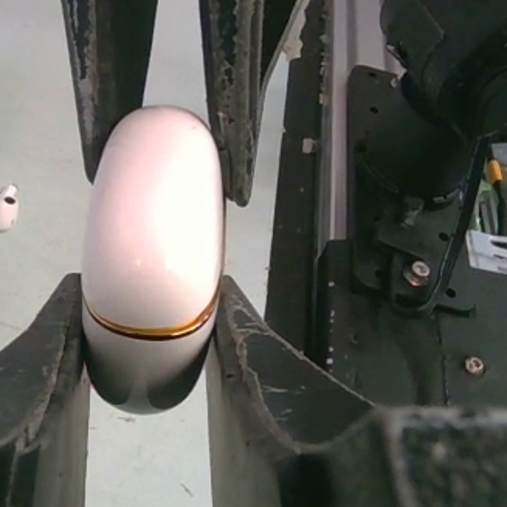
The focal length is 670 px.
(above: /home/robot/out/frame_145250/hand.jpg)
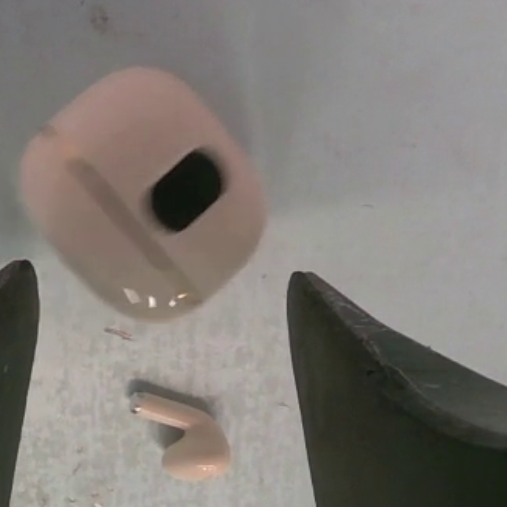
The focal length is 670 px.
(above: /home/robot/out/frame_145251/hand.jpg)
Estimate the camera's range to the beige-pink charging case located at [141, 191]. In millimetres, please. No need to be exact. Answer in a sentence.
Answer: The depth of the beige-pink charging case located at [141, 191] is 133 mm.
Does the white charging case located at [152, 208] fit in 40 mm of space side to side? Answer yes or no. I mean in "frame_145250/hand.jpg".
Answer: Yes.
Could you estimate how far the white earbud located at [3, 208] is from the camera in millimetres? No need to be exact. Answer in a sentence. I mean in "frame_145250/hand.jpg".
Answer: In camera coordinates, the white earbud located at [3, 208] has a depth of 347 mm.
